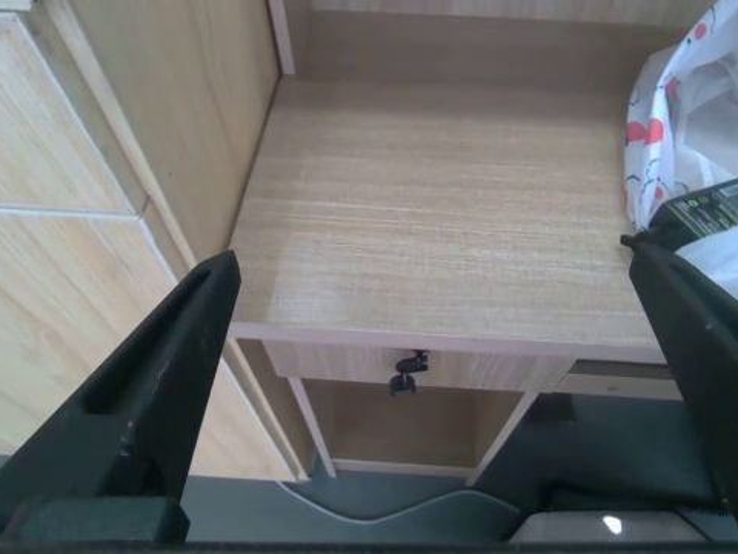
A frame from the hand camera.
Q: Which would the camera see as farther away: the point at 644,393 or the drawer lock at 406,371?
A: The point at 644,393, I'd say.
